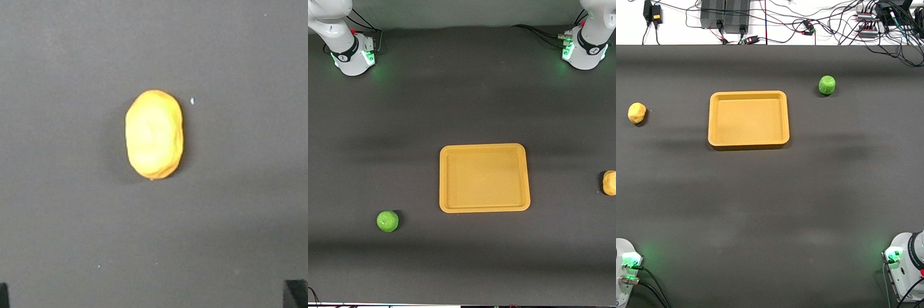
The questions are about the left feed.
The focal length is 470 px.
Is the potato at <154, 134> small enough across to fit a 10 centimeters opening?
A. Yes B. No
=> A. Yes
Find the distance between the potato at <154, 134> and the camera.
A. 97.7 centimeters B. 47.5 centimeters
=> B. 47.5 centimeters
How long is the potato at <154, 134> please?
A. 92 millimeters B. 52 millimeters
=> A. 92 millimeters
